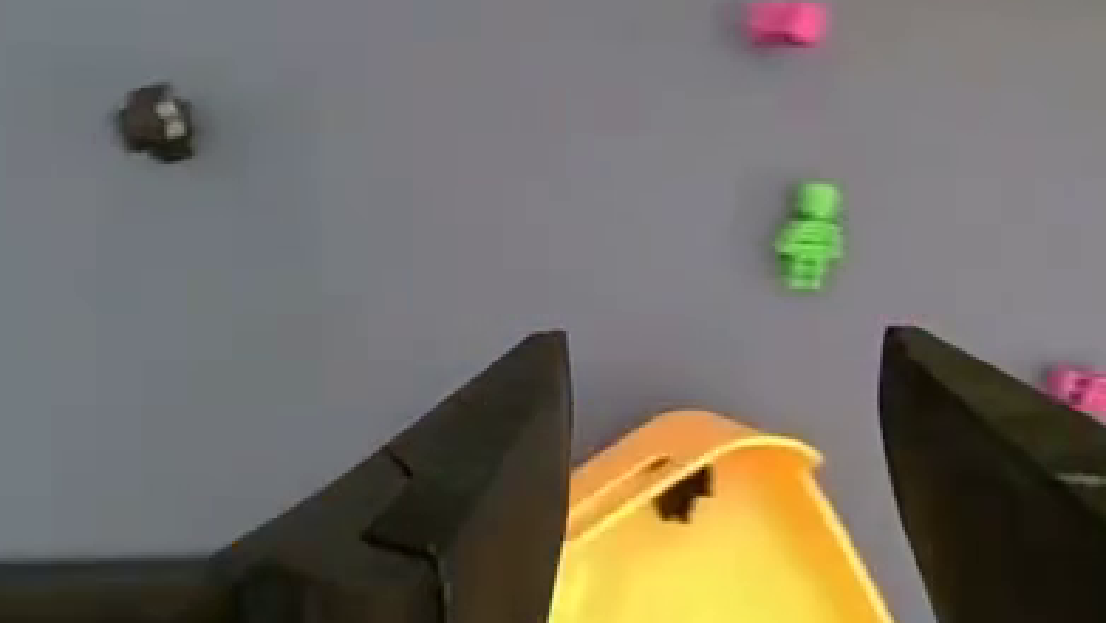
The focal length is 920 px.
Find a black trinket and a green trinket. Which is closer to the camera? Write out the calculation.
Black trinket: pixel (159, 123), depth ≈ 23.1 cm
Green trinket: pixel (810, 236), depth ≈ 29.5 cm
Compare the depths: 23.1 < 29.5
Answer: black trinket
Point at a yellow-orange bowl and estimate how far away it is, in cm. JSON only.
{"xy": [708, 618], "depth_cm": 30.8}
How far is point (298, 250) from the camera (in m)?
0.26
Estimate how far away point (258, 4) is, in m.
0.25
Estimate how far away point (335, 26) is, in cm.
25.7
